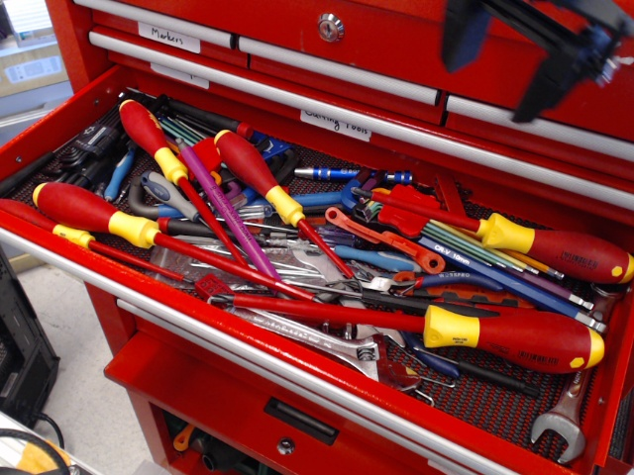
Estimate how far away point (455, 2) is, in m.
0.304
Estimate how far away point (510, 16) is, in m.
0.294
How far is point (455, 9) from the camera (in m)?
0.306
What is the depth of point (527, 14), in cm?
28.9
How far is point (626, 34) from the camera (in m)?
0.254
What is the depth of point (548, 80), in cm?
28.3
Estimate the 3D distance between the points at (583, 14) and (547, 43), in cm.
2.5
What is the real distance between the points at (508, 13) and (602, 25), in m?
0.050
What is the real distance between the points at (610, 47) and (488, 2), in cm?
6.5
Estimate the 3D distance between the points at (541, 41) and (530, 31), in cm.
0.7
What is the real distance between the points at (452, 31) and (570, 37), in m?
0.060
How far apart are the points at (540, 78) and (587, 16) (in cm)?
3.4
